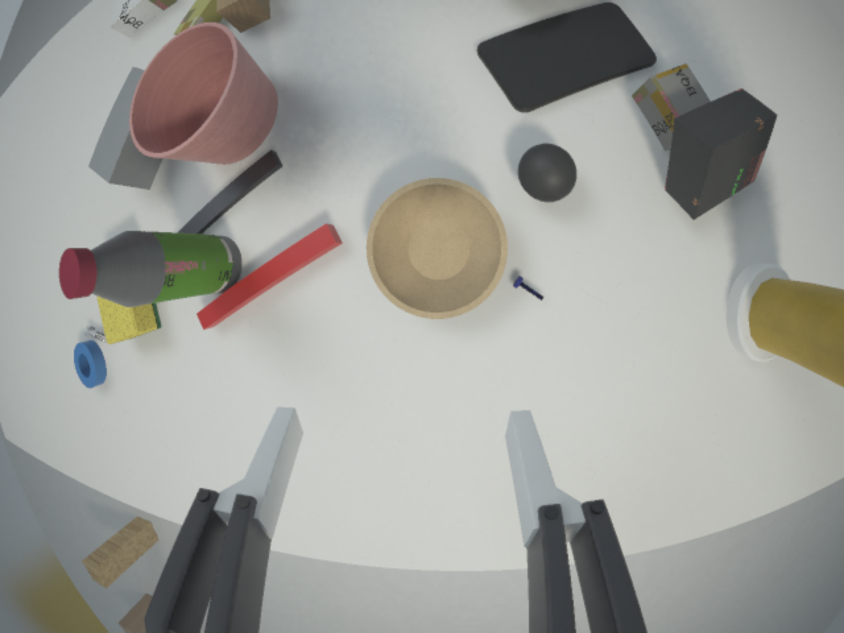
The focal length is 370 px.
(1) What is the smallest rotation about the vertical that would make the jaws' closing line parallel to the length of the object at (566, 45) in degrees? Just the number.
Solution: 28
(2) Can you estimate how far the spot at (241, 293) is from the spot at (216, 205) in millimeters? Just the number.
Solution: 86
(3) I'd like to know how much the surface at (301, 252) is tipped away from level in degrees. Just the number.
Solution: 1
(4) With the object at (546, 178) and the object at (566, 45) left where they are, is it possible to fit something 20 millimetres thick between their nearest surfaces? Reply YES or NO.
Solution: YES.
